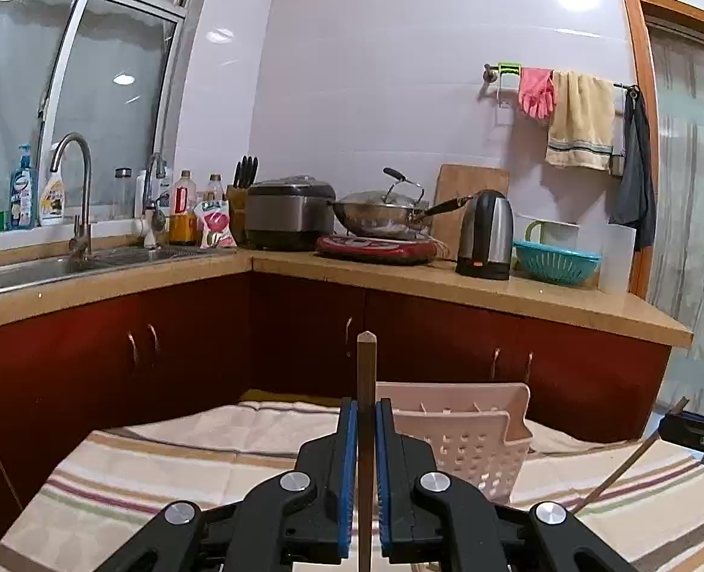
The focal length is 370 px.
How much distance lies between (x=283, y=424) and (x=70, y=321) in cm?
44.7

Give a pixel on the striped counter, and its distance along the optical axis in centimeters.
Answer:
(139, 484), 34.5 centimeters

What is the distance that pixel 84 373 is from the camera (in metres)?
0.569

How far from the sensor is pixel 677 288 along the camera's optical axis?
3.670ft

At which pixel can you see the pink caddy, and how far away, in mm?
[472,448], 325 mm

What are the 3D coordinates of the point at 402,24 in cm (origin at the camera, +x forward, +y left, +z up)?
(127.6, -19.8, 112.0)

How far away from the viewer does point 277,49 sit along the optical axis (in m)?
1.562

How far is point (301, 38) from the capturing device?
1496 millimetres

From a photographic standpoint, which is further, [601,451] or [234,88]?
[234,88]

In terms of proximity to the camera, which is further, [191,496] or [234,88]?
[234,88]

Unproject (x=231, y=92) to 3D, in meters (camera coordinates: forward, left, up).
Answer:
(1.509, 0.566, 0.917)

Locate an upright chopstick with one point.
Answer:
[365,472]

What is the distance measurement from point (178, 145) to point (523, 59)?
4.532 ft

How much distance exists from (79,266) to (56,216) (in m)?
0.411

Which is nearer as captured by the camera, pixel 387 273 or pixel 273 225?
pixel 387 273

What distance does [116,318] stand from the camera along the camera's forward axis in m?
0.638

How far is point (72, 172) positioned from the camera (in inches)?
37.80

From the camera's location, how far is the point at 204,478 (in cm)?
38.1

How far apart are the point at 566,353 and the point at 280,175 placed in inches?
54.50

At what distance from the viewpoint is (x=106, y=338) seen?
0.618 m
